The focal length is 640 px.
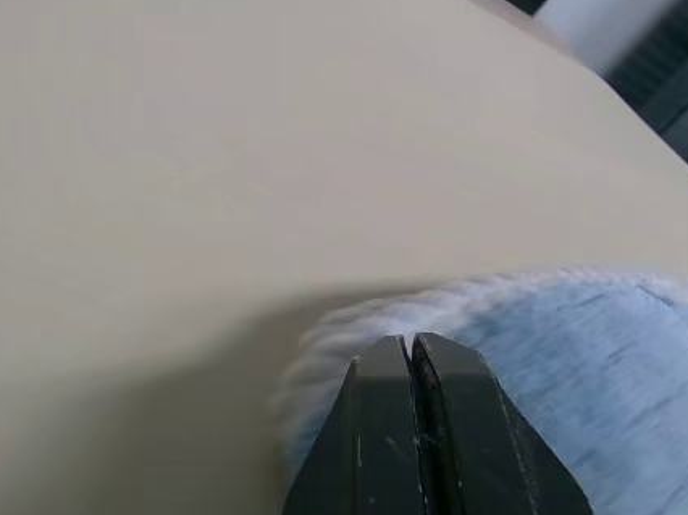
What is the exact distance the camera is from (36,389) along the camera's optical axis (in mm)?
82

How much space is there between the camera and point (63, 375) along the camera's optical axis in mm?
86

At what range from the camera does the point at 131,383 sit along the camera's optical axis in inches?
3.57

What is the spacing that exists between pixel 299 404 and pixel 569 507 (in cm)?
4.8

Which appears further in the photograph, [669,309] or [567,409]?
[669,309]

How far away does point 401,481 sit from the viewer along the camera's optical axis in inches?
2.46

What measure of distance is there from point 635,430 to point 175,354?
0.284 feet

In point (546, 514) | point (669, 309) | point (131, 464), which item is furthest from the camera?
point (669, 309)

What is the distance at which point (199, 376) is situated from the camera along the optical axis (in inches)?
3.85

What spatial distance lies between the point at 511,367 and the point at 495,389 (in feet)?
0.131

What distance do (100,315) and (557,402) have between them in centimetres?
8.0

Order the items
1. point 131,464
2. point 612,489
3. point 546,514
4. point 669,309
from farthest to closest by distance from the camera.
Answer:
1. point 669,309
2. point 612,489
3. point 131,464
4. point 546,514

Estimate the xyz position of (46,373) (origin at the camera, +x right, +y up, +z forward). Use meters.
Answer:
(-0.040, -0.016, 0.085)

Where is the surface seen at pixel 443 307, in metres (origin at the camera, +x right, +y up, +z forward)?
(0.019, -0.010, 0.121)

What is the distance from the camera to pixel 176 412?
0.091m

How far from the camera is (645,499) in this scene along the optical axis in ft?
0.343

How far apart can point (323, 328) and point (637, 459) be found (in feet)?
0.203

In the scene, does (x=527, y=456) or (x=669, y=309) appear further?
(x=669, y=309)

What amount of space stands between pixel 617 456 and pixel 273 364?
63 mm

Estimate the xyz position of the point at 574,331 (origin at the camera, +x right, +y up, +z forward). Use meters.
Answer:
(0.048, -0.016, 0.133)

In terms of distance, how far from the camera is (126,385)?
9.0 cm

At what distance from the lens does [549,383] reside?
11.7cm
